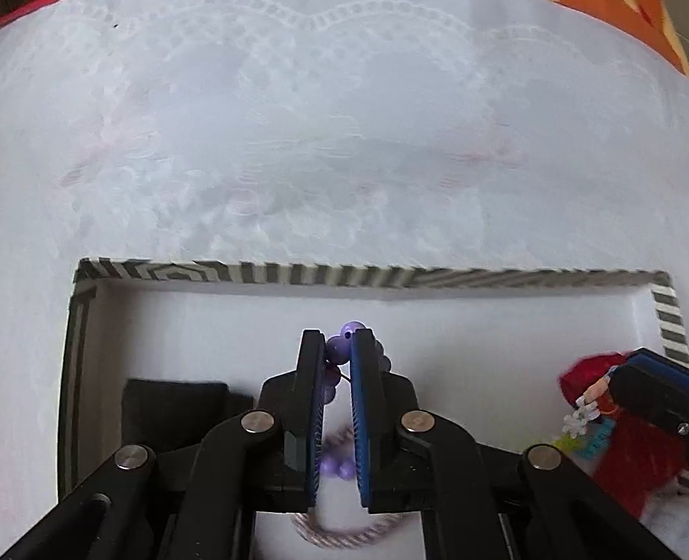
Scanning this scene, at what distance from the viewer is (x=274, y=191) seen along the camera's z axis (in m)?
0.201

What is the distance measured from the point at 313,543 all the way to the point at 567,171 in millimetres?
260

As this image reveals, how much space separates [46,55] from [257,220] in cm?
17.7

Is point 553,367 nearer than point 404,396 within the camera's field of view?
No

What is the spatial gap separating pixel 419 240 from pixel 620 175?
177 millimetres

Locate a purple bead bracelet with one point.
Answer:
(339, 346)

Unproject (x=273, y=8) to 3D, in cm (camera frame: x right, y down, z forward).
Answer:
(-4.1, -15.5, 19.5)

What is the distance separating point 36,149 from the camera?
17.8cm

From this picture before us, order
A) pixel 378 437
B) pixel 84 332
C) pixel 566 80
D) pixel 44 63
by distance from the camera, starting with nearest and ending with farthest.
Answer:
pixel 378 437 < pixel 84 332 < pixel 44 63 < pixel 566 80

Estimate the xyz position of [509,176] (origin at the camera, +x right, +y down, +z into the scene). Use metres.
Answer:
(0.099, -0.060, 0.225)

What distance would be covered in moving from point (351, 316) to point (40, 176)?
19.0 centimetres

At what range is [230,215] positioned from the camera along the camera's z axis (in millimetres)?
198

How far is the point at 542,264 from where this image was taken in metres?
0.228

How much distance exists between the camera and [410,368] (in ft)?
0.626

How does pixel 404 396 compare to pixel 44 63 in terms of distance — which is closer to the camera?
pixel 404 396

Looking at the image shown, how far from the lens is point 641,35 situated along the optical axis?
0.806 feet

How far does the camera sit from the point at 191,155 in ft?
0.635

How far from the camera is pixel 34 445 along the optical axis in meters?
0.143
